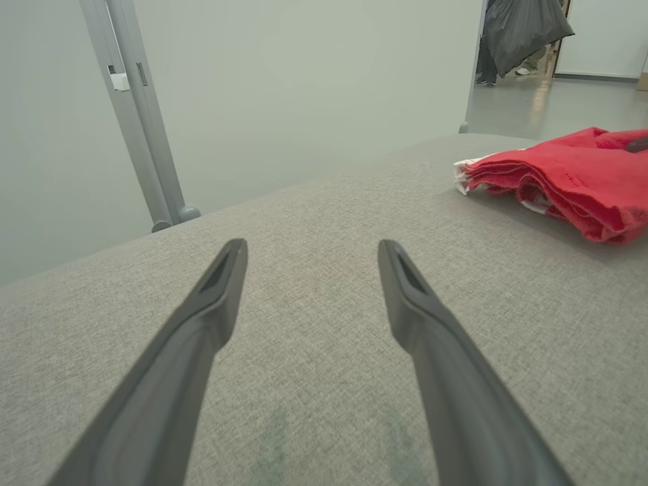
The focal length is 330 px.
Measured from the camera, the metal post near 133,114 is 0.514 metres away.
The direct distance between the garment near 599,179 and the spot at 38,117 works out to 0.649 metres.
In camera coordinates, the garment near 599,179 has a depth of 0.239 metres.
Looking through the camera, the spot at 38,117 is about 0.431 metres away.
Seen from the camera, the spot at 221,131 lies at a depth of 0.626 metres.
